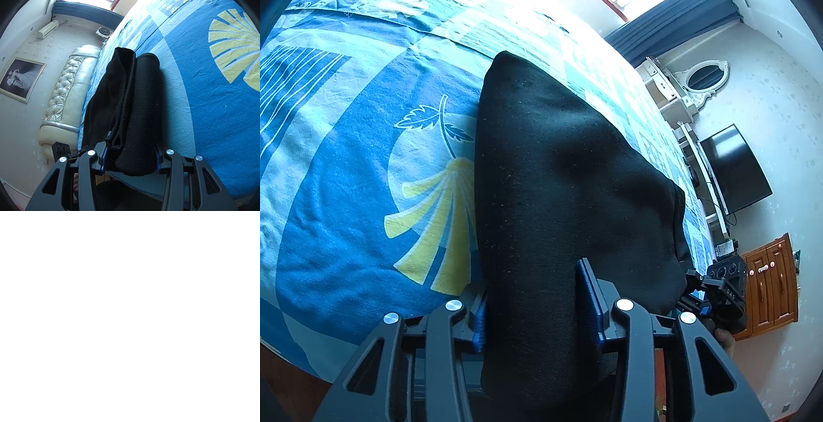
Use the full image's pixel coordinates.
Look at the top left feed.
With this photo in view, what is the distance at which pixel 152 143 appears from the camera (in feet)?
0.270

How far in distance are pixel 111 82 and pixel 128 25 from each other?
0.627 metres

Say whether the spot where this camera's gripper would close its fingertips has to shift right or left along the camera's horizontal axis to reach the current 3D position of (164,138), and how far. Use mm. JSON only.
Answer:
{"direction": "right", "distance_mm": 36}

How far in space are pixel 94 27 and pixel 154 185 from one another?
347.4 cm

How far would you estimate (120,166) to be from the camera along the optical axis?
2.99 inches

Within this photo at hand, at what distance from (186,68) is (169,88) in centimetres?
3.5

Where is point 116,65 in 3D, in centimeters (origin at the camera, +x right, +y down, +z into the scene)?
(-1.9, -5.8, 12.4)

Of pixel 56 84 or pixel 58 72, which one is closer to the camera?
pixel 56 84

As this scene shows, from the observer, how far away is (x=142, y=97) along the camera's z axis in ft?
0.310

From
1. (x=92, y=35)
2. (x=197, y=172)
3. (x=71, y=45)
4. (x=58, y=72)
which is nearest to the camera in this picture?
(x=197, y=172)

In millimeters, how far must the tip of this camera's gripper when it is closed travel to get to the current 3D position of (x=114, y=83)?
75

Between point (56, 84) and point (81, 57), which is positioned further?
point (81, 57)

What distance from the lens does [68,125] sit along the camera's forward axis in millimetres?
973

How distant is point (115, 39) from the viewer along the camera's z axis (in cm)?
67.1

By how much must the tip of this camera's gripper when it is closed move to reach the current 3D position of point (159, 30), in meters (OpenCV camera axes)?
(0.061, -0.207, 0.032)

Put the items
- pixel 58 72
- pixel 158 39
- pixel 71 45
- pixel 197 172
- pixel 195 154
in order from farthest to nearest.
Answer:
pixel 71 45 → pixel 58 72 → pixel 158 39 → pixel 195 154 → pixel 197 172

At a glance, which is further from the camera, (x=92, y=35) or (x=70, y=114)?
(x=92, y=35)

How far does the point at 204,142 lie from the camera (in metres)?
0.063

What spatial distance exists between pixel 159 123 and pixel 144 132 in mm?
35

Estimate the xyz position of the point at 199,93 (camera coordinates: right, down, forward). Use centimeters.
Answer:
(6.6, -1.5, 7.9)

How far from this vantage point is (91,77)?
1341 millimetres

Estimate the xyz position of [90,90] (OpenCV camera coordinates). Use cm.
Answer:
(-43.1, -19.0, 99.4)

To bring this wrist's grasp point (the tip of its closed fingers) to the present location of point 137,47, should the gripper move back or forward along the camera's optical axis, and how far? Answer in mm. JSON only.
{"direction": "forward", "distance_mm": 104}

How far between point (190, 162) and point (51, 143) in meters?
1.291

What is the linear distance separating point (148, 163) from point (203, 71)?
10.3 cm

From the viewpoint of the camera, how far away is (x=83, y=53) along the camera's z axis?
1.415 m

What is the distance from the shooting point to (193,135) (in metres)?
0.075
